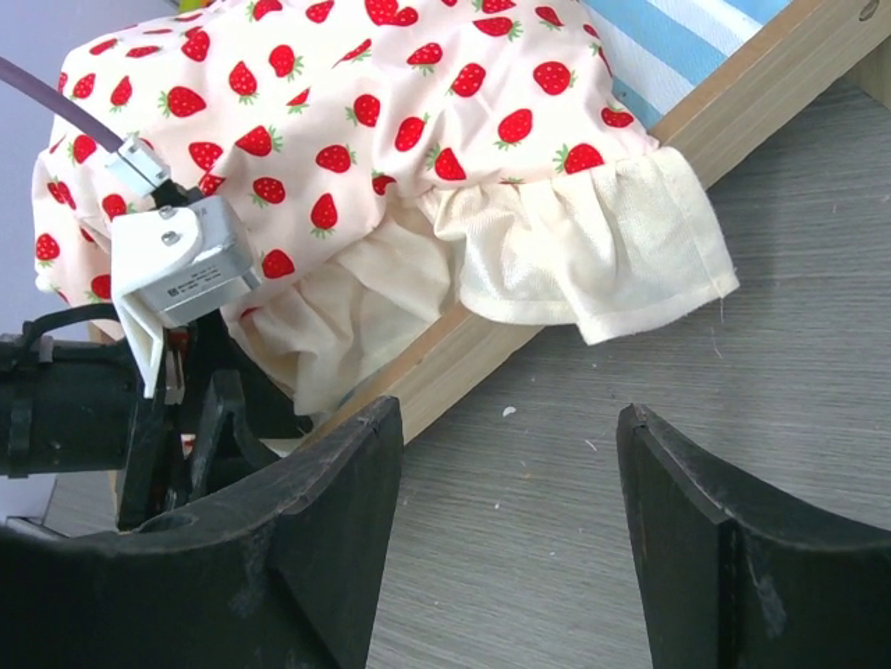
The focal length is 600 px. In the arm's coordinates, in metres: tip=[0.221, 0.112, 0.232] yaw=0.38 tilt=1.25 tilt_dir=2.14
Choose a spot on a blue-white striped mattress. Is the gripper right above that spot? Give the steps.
Blue-white striped mattress: at (668, 38)
Where the gripper would land: (713, 487)
Gap right in the image ≈ 0.026 m (as if seen from straight overhead; perspective puts the point's pixel left of the landing spot)
Gap up in the image ≈ 0.204 m
Image right, in the arm's axes = (cos(yaw), sin(yaw)) = (cos(0.38), sin(0.38)) = (0.929, 0.371)
Image up, in the arm's axes = (-sin(yaw), cos(yaw)) = (-0.371, 0.929)
Move = gap right · image right + gap up · image up = 0.026 · (0.929, 0.371) + 0.204 · (-0.371, 0.929) = (-0.052, 0.199) m
New position = tip + move = (0.221, 0.112) + (-0.052, 0.199) = (0.169, 0.311) m
Length of the move = √((-0.052)² + 0.199²) = 0.206 m
Lined up (within 0.02 m)? 0.206 ≥ 0.02, so no
